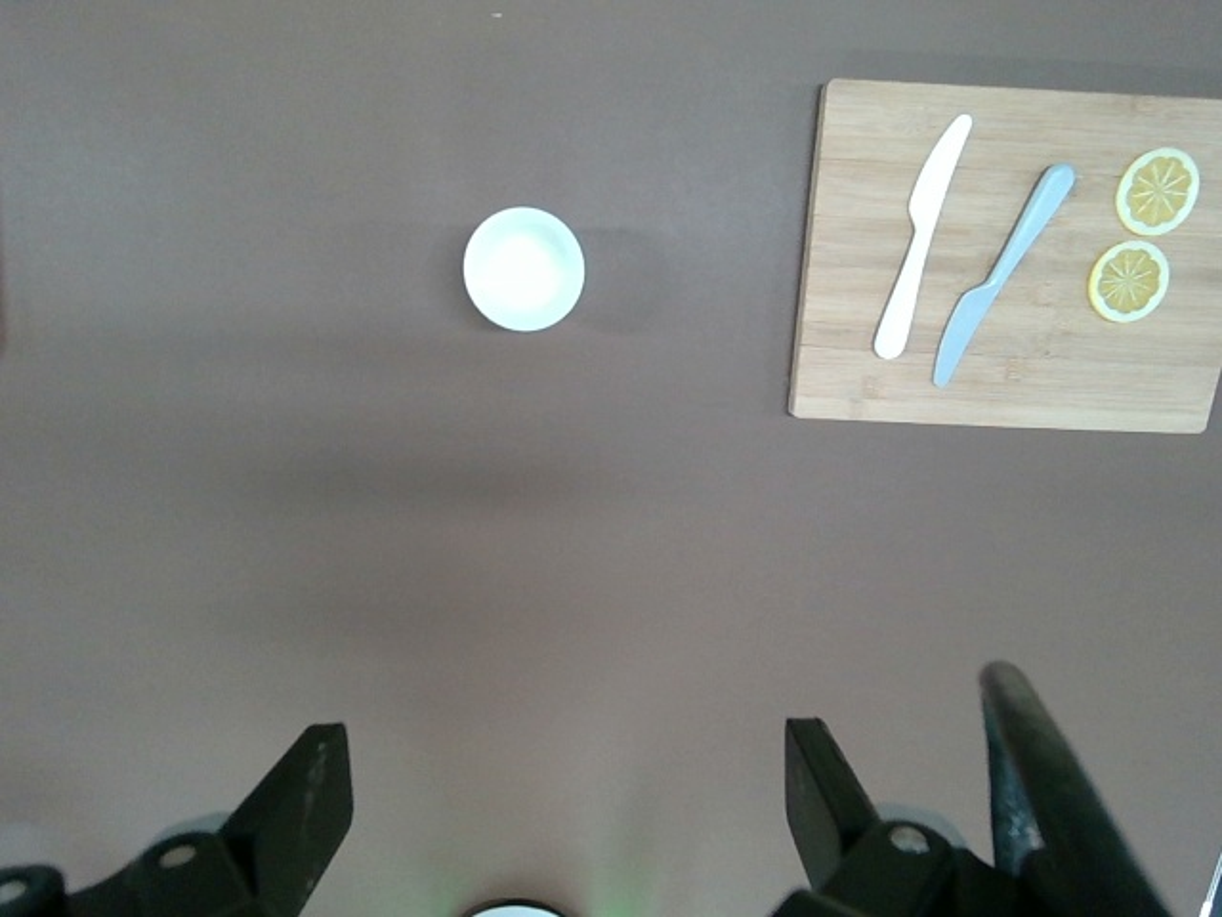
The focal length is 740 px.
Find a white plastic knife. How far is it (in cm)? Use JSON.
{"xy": [930, 186], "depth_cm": 51.9}
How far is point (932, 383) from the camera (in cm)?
55.8
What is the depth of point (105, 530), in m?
0.59
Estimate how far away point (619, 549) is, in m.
0.60
